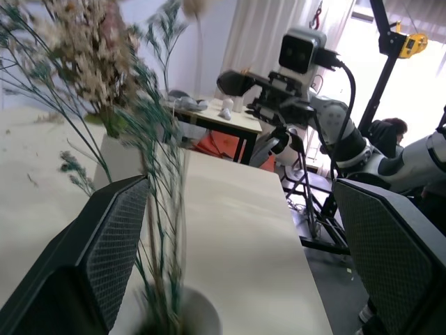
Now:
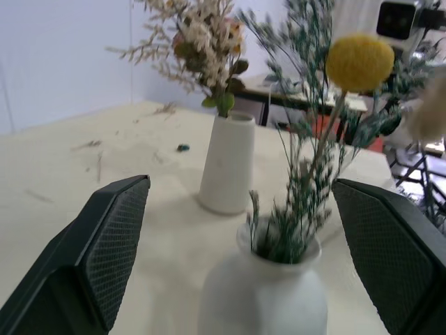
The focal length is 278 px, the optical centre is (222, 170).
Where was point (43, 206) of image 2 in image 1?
out of view
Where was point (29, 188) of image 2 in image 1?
out of view
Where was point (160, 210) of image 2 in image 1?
[30, 251]
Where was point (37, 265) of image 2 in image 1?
on the gripper
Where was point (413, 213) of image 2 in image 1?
on the gripper
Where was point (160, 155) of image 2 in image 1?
[37, 176]
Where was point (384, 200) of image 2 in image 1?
on the gripper
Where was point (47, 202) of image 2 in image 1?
out of view
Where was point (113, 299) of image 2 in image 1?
on the gripper
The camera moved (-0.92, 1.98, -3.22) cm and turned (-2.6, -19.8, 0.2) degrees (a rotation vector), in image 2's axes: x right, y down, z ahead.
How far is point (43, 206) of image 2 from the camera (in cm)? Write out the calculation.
Match in image 1: out of view, so can't triangulate
Estimated depth ~ 39.7 cm
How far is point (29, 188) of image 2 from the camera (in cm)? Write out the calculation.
Match in image 1: out of view, so can't triangulate
Estimated depth ~ 43.2 cm
